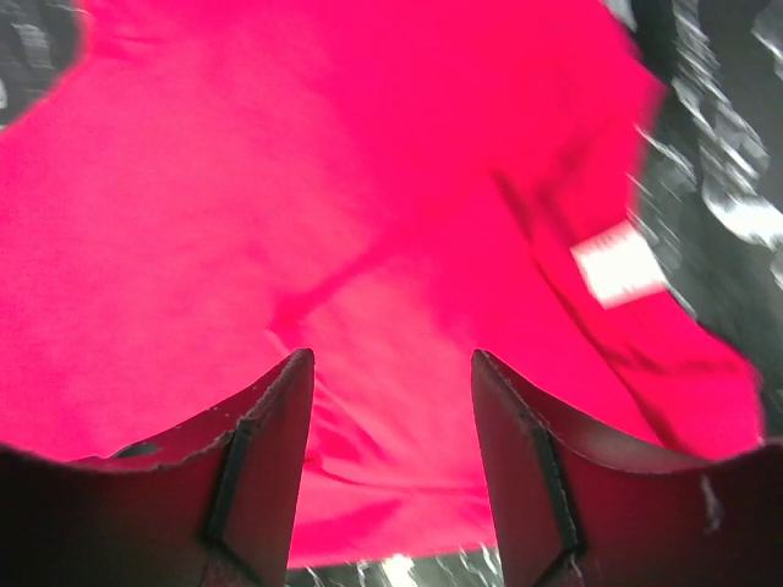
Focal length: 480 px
1. Which is closer to the gripper's fingertips, the white label at (620,272) or the red cloth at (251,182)?
(a) the white label
(b) the red cloth
(a)
